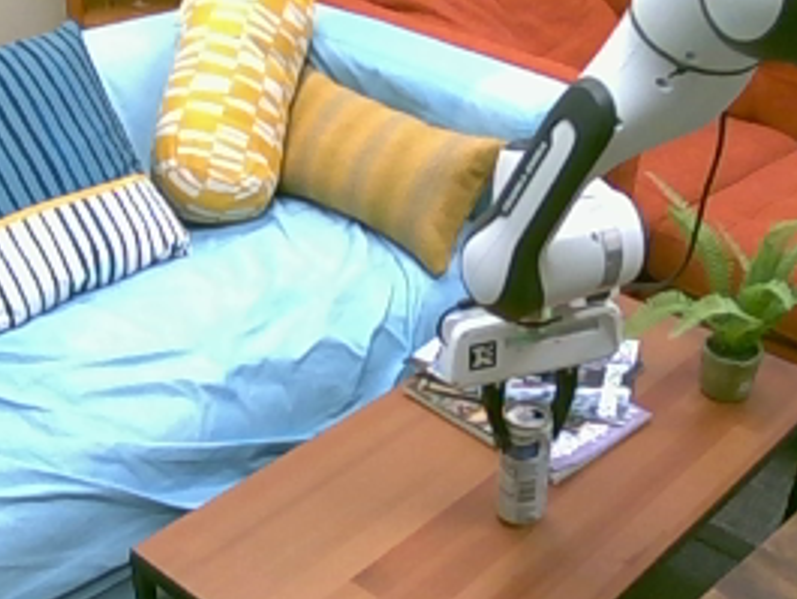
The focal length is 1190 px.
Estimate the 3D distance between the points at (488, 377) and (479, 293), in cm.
19.1
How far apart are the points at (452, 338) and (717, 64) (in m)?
0.426
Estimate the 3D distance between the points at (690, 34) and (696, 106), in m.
0.063
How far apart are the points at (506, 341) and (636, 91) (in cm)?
37.5
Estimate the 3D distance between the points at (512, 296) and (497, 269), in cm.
2.7
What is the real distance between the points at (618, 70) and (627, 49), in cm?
1.7
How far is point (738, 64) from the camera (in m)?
0.879
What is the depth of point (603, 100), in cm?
92.4
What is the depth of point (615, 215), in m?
1.087
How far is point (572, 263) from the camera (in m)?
1.065
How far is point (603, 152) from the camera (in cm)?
93.8
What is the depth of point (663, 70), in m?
0.894
